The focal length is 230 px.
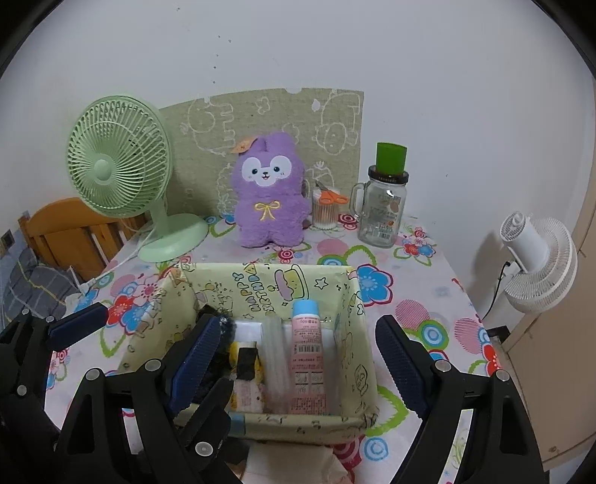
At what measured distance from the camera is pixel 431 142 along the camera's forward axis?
43.0 cm

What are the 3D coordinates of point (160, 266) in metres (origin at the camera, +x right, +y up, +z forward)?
(-0.262, -0.044, 0.386)

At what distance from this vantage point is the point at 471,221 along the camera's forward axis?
1.734ft

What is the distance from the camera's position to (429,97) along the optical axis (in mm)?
372

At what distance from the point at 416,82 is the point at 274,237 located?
44.9cm

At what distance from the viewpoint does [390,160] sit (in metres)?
0.342

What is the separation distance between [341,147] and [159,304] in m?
0.434

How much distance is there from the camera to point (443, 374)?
0.200 ft

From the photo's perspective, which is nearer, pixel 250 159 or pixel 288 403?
pixel 288 403

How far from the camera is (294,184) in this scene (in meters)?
0.410

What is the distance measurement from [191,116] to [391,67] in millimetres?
434

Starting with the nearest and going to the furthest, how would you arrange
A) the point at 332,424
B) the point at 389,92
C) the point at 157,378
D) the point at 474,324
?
the point at 157,378
the point at 332,424
the point at 474,324
the point at 389,92

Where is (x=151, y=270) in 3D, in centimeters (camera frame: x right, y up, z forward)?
(-27.8, -5.0, 37.5)

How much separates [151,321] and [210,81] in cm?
45.8

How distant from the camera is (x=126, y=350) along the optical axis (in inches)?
5.41

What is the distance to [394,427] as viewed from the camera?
0.530 ft

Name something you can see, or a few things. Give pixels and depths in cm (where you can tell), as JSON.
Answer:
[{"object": "yellow cartoon tissue packet", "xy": [245, 360], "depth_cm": 18.5}, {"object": "wooden chair", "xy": [70, 232]}, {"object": "clear plastic pack", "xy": [277, 360]}, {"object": "blue cap", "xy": [305, 307], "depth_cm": 22.6}, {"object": "green lid", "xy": [391, 160], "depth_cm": 34.1}, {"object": "white fan", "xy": [536, 258]}]

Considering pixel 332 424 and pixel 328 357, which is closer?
pixel 332 424
